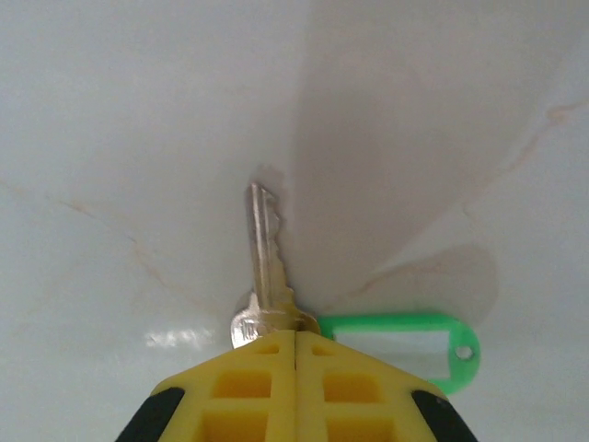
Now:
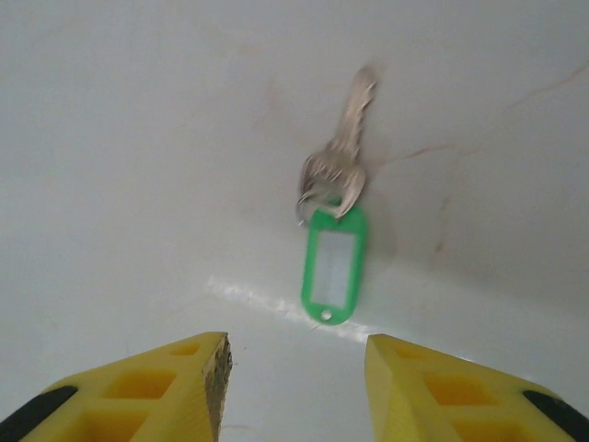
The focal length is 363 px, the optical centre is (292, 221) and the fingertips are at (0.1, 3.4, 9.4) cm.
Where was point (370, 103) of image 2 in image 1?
[280, 229]
